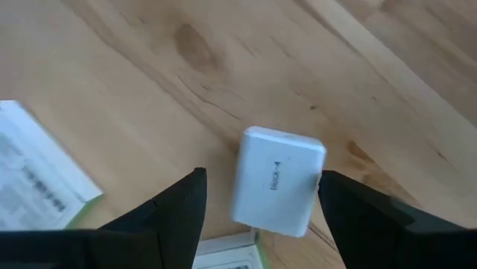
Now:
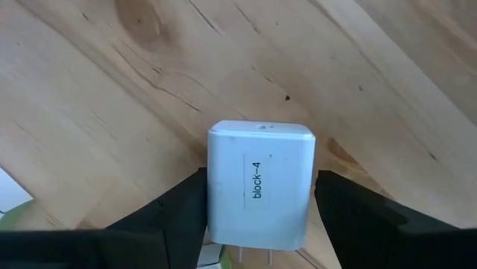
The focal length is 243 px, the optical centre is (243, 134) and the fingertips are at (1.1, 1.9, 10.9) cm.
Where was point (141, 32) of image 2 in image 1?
[195, 58]
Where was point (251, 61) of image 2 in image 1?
[283, 79]
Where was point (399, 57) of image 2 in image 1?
[405, 73]
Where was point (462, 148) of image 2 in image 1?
[465, 147]
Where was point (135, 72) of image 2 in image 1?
[188, 90]
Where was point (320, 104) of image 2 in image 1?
[340, 112]
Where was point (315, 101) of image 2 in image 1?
[336, 110]
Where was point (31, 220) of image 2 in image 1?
[100, 211]
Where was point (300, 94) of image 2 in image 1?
[324, 104]
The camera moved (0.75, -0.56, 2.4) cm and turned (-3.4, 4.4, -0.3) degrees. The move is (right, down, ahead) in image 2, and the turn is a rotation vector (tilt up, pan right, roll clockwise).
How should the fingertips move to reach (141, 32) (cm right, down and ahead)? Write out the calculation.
In image 1: (195, 58)
Lens distortion: small
With the camera's turn undone = (195, 58) rotated by (3.4, -4.4, 0.3) degrees = (174, 40)
Disparity in x = 174 - 141 = 33 px
Pixels from centre = 174 - 243 = -69 px
Depth = (focal length * move right - pixels from centre * move ahead) / disparity = (243 * 0.75 - (-69) * 2.4) / 33 = (182.25 - (-165.6)) / 33 = 347.85 / 33 = 10.5 cm
Right of the camera = (x - centre x) * depth / focal length = (141 - 243) * 10.5 / 243 = -4.4 cm
Down from the camera = (y - centre y) * depth / focal length = (32 - 134) * 10.5 / 243 = -4.4 cm
From the fingertips = (right, down, depth) - fingertips = (-4.4, -4.4, 10.5) - (1.1, 1.9, 10.9) = (-5.5, -6.3, -0.4) cm
Between the fingers? no
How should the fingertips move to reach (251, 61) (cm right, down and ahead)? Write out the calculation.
In image 1: (283, 79)
Lens distortion: small
With the camera's turn undone = (283, 79) rotated by (3.4, -4.4, 0.3) degrees = (265, 64)
Disparity in x = 265 - 251 = 14 px
Pixels from centre = 265 - 243 = 22 px
Depth = (focal length * move right - pixels from centre * move ahead) / disparity = (243 * 0.75 - 22 * 2.4) / 14 = (182.25 - 52.8) / 14 = 129.45 / 14 = 9.2 cm
Right of the camera = (x - centre x) * depth / focal length = (251 - 243) * 9.2 / 243 = 0.3 cm
Down from the camera = (y - centre y) * depth / focal length = (61 - 134) * 9.2 / 243 = -2.8 cm
From the fingertips = (right, down, depth) - fingertips = (0.3, -2.8, 9.2) - (1.1, 1.9, 10.9) = (-0.8, -4.7, -1.7) cm
Between the fingers? no
